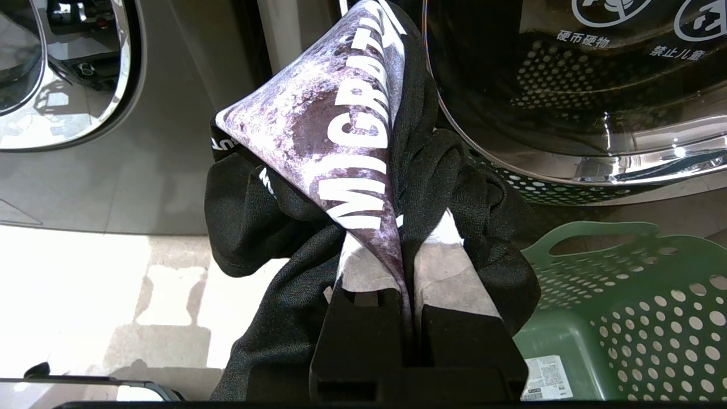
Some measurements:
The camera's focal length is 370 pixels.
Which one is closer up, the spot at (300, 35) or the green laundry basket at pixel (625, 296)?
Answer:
the spot at (300, 35)
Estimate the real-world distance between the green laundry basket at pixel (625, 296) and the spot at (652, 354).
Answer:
8.8cm
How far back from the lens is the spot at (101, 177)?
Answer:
54.9cm
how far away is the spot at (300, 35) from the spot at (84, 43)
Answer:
20.5cm
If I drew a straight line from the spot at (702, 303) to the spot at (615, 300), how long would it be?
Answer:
12.8cm
